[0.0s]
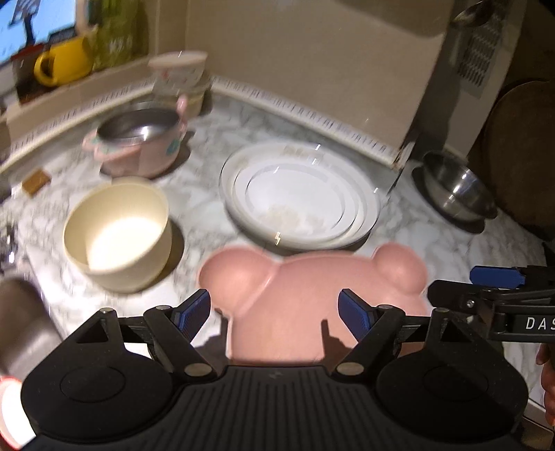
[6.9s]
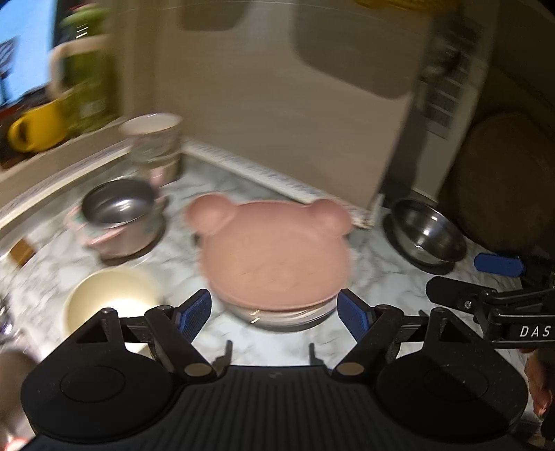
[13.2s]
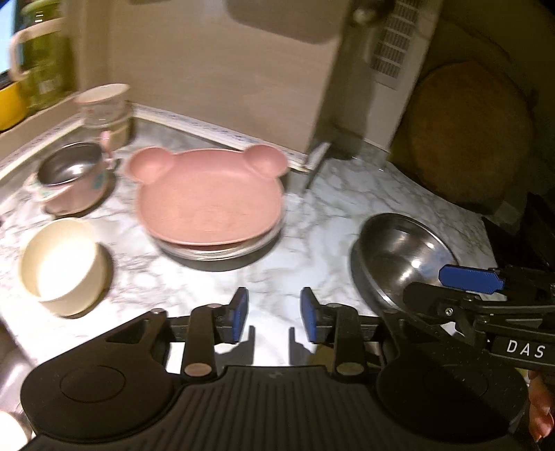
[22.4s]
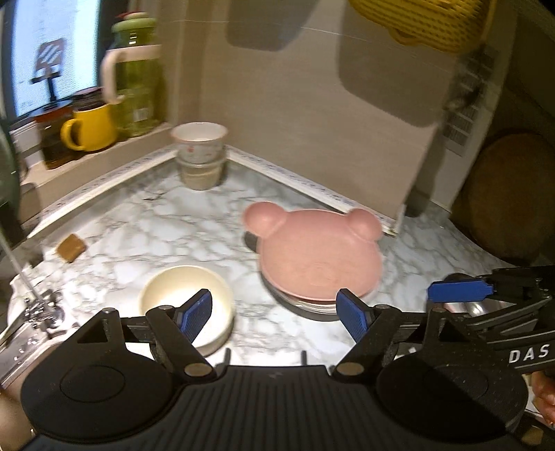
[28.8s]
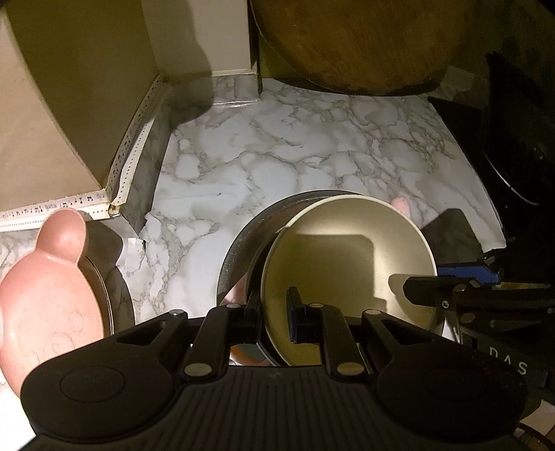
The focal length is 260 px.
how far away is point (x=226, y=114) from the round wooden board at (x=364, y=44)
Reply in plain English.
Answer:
I get 24.9 cm.
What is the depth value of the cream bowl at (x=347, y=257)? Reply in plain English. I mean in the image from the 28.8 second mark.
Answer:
Close to 18.3 cm.
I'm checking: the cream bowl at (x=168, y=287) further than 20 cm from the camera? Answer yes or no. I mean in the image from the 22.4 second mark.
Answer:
Yes.
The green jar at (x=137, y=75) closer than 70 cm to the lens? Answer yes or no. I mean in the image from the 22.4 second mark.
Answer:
Yes.
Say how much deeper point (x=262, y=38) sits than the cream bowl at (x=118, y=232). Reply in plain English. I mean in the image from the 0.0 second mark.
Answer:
Point (x=262, y=38) is farther by 9.2 cm.
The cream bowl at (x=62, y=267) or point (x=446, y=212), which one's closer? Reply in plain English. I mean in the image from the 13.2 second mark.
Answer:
It looks like the cream bowl at (x=62, y=267) is nearer.
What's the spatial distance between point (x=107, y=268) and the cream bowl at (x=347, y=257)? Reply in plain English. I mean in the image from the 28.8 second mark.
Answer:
The distance is about 25.3 cm.
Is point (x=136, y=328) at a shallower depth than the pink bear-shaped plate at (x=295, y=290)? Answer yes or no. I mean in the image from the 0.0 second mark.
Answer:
Yes.
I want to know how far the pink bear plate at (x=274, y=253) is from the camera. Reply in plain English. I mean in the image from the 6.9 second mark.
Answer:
I'd say 36.7 cm.
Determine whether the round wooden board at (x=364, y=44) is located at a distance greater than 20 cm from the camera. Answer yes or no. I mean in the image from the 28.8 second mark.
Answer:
Yes.
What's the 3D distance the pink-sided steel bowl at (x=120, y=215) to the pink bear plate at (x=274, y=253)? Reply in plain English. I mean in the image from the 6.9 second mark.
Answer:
~25.1 cm
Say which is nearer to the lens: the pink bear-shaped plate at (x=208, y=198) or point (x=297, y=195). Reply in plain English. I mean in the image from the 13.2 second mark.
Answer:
The pink bear-shaped plate at (x=208, y=198), by the look of it.
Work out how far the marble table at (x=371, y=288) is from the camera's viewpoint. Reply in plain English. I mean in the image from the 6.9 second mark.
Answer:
About 39.2 cm.
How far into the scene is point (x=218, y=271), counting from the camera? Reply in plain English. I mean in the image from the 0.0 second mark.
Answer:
It's 23.5 cm away.
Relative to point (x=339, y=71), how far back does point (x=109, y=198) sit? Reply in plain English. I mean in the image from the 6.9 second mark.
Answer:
It's 4.6 cm farther away.
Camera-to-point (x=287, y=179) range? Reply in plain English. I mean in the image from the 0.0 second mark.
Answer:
35.4 cm from the camera.
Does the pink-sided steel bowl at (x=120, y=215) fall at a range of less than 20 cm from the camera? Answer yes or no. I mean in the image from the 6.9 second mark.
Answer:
No.
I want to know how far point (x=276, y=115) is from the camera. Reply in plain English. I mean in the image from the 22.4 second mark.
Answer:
Around 47.0 cm.
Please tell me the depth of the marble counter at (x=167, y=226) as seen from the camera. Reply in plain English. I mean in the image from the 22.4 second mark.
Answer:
The depth is 44.4 cm.
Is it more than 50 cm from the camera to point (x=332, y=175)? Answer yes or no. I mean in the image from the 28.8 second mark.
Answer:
No.
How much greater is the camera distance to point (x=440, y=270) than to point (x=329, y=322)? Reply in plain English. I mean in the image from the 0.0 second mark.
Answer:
It's 7.7 cm deeper.
